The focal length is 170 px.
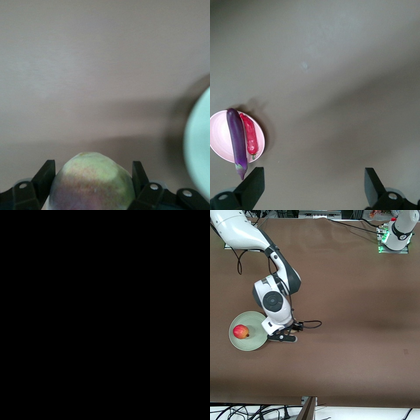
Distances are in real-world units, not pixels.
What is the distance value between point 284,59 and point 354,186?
493 mm

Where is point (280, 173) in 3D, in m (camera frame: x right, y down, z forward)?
(-0.124, 0.251, 0.622)

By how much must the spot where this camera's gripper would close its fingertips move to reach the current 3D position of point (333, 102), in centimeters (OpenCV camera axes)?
(5.6, -7.1, 34.6)

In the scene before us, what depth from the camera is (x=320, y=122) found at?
53.6cm

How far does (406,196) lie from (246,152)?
58.1 cm

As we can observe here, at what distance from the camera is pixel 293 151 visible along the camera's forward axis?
0.584 m

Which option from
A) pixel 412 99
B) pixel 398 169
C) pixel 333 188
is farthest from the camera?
pixel 333 188

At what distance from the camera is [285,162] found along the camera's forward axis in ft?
1.980

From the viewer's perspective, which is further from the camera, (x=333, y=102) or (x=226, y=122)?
(x=226, y=122)

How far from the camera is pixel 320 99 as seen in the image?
1.679ft

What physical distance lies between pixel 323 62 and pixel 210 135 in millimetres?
445

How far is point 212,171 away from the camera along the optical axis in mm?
662

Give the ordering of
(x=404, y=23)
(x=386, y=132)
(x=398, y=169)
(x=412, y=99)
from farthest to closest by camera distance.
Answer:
1. (x=398, y=169)
2. (x=386, y=132)
3. (x=412, y=99)
4. (x=404, y=23)

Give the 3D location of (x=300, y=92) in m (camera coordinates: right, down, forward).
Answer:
(-0.043, -0.037, 0.514)

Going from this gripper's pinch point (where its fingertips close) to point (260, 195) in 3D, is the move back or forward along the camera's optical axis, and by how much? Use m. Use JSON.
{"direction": "back", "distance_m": 0.024}

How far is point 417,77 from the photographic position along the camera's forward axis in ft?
1.484

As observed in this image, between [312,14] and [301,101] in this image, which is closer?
[312,14]

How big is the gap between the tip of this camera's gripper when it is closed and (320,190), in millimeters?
522

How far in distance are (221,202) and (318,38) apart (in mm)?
434

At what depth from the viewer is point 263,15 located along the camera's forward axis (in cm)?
46.1

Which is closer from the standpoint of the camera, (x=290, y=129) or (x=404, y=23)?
(x=404, y=23)

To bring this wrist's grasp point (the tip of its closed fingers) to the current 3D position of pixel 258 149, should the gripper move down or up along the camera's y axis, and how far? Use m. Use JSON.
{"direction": "down", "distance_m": 0.085}

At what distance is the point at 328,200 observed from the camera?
0.632 m

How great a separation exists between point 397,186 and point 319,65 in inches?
19.42

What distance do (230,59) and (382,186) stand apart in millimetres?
530

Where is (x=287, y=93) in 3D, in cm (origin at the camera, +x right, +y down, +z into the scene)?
(-8.2, -3.4, 52.2)

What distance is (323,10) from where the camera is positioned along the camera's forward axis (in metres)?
0.436
